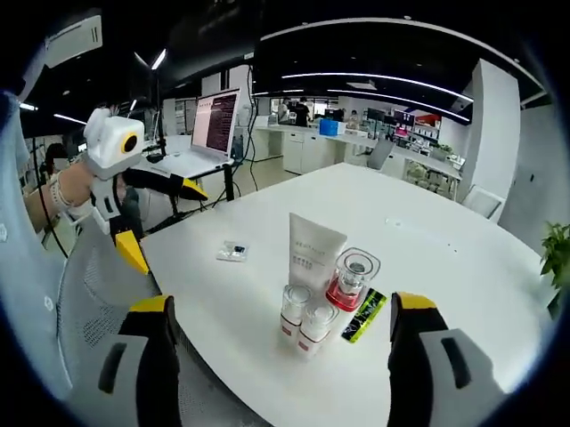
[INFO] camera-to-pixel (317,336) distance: 158 millimeters.
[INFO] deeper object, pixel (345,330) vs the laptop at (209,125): The laptop at (209,125).
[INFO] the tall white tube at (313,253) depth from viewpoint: 176 millimeters.
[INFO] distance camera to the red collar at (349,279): 154 millimeters.
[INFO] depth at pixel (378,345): 205 millimeters.
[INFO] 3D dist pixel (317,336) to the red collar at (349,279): 70 millimeters.
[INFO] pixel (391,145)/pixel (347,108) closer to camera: Pixel (391,145).
